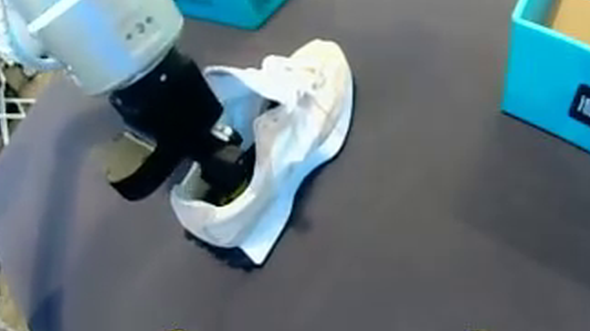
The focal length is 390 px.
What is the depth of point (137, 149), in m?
0.280
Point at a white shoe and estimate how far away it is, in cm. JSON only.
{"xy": [300, 134], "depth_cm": 39.8}
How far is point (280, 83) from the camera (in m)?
0.383
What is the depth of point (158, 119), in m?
0.267
